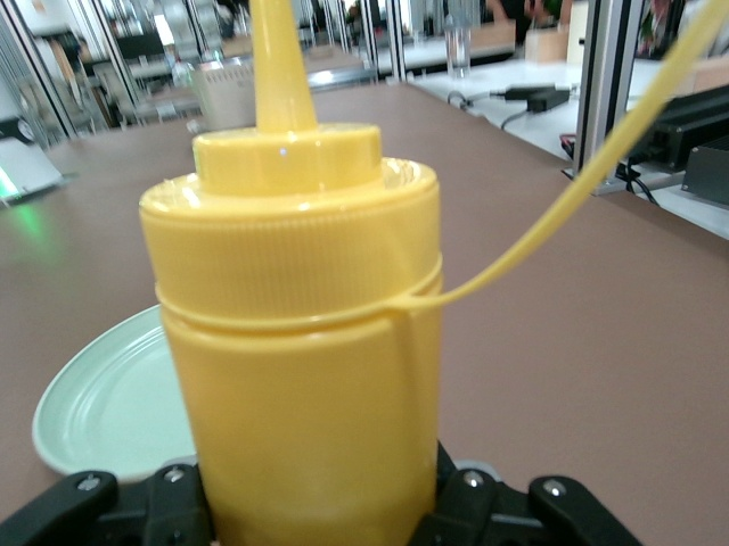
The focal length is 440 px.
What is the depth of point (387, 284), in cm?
7.9
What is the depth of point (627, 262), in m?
0.406
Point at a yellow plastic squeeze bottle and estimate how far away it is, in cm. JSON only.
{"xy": [285, 247], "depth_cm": 7.1}
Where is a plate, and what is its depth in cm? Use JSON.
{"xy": [109, 414], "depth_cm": 32.0}
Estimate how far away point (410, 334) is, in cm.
8.5
